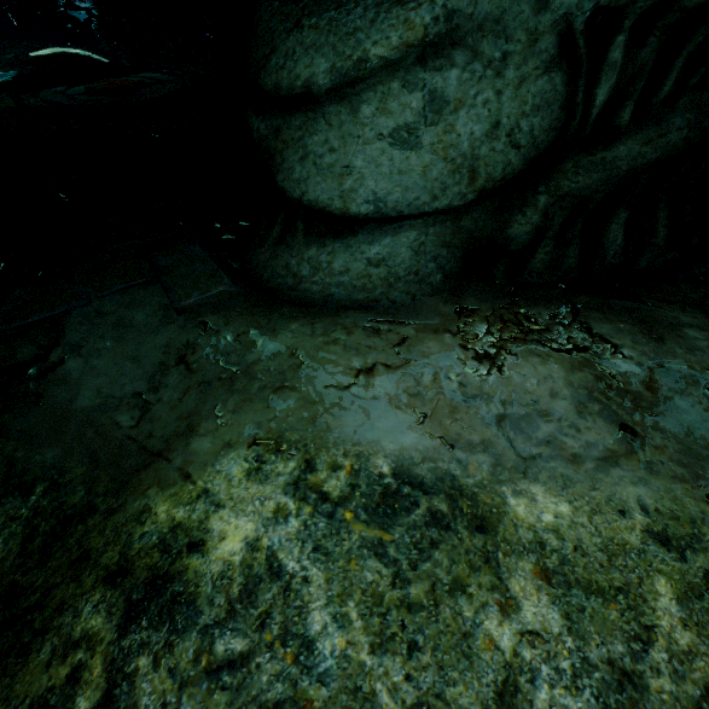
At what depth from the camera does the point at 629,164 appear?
3.35m

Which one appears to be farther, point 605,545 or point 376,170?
point 376,170

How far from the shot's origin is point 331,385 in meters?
2.77

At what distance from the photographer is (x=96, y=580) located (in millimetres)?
2044

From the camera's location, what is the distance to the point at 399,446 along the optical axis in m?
2.44

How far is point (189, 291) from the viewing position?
11.5ft

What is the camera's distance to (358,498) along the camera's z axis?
2.21 m

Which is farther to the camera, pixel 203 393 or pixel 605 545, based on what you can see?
pixel 203 393

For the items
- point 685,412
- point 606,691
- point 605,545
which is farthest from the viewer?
point 685,412

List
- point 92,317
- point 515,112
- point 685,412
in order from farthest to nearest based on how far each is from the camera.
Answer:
point 92,317 > point 515,112 > point 685,412

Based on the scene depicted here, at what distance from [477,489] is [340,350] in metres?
1.39

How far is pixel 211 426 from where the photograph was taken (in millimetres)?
2658

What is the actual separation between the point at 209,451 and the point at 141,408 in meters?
0.87

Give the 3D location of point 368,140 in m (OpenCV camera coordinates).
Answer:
(0.11, -1.59, 2.90)

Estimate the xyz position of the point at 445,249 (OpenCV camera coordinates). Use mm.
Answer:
(797, -928, 3438)

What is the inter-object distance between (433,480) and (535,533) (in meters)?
0.60

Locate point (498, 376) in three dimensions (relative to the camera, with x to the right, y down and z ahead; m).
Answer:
(1.02, 0.15, 2.75)

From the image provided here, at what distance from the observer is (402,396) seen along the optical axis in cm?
270

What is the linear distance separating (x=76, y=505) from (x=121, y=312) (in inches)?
66.0

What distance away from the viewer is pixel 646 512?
7.15 ft

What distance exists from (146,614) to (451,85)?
146 inches

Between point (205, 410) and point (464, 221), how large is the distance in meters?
2.64

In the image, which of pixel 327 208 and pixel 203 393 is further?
pixel 327 208
